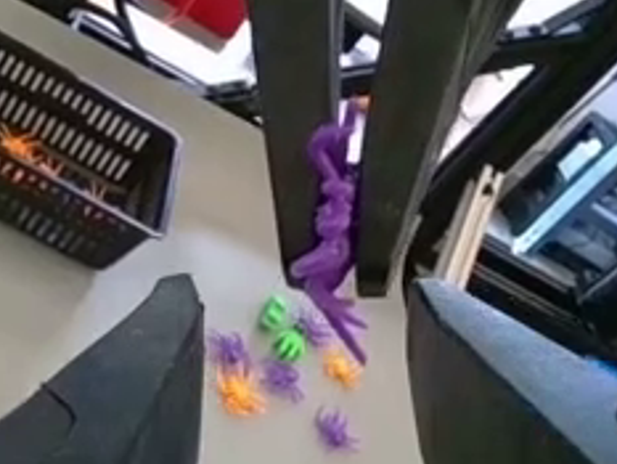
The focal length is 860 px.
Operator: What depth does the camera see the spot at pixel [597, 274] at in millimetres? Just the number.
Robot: 865
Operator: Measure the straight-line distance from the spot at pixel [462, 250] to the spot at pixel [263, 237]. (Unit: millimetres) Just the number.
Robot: 164
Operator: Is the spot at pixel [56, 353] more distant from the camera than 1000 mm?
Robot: No
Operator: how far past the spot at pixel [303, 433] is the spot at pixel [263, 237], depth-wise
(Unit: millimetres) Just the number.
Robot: 117
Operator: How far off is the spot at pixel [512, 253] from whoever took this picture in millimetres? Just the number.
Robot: 835
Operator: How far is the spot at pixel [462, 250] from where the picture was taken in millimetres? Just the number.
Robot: 689
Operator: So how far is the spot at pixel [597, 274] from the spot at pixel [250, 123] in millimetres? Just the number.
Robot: 381
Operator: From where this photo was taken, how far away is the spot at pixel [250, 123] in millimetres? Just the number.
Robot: 711
